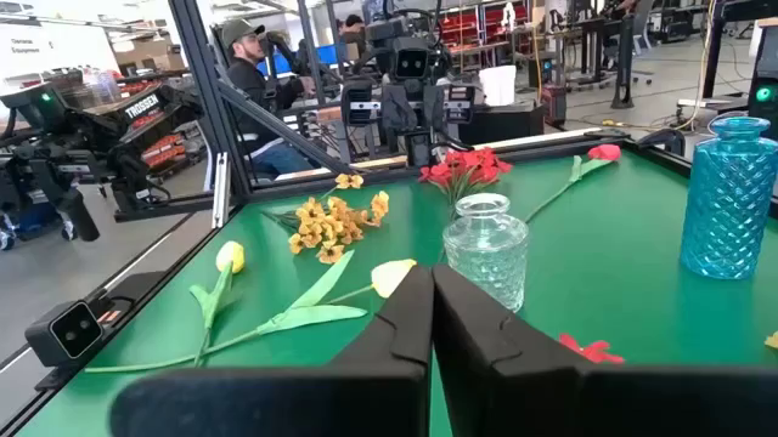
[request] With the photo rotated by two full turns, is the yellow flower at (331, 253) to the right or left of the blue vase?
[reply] left
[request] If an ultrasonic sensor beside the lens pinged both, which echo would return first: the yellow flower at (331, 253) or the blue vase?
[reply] the blue vase
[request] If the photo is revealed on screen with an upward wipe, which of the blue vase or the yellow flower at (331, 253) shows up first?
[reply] the yellow flower
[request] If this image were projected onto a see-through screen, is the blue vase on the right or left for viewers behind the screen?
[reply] left
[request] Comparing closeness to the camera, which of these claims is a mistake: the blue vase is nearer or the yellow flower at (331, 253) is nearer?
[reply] the yellow flower is nearer
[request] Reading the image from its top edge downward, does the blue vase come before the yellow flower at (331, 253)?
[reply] yes
